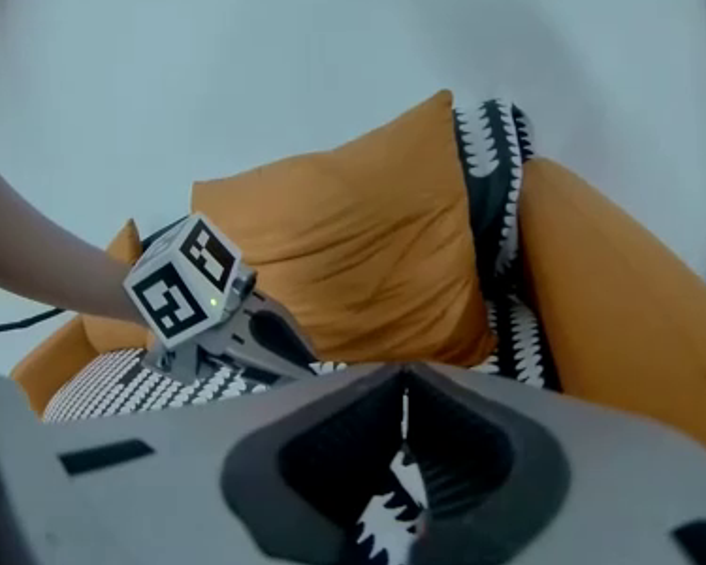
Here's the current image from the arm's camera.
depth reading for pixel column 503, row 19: 282 mm
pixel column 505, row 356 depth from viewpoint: 319 mm
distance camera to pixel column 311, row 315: 401 mm
